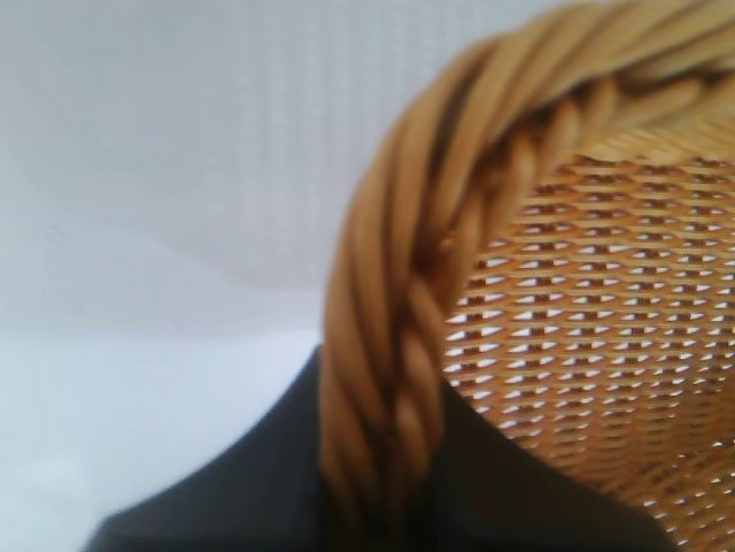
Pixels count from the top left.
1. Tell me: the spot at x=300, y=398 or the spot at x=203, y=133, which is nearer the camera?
spot at x=300, y=398
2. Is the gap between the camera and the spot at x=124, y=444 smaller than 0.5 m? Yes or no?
Yes
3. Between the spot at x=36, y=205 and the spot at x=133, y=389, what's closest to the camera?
spot at x=36, y=205
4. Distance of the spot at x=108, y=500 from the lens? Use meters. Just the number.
0.253
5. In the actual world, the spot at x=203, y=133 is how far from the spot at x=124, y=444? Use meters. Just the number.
0.132
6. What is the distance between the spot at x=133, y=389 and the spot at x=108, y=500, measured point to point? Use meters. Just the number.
0.053
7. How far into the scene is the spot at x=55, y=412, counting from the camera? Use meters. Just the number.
0.232
